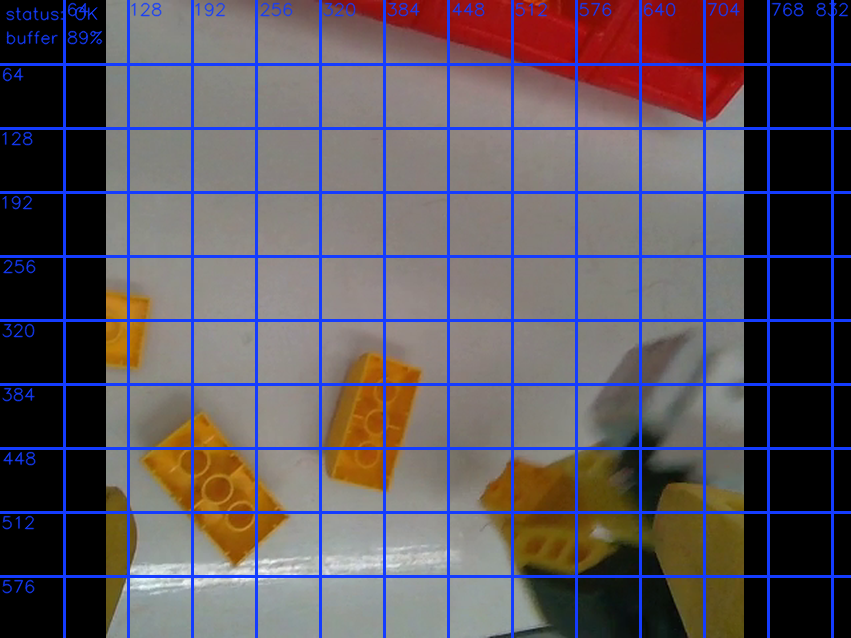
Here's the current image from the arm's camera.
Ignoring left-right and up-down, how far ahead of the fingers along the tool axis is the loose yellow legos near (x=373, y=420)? 14.2 cm
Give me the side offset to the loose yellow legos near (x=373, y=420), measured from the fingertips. left 0.8 cm
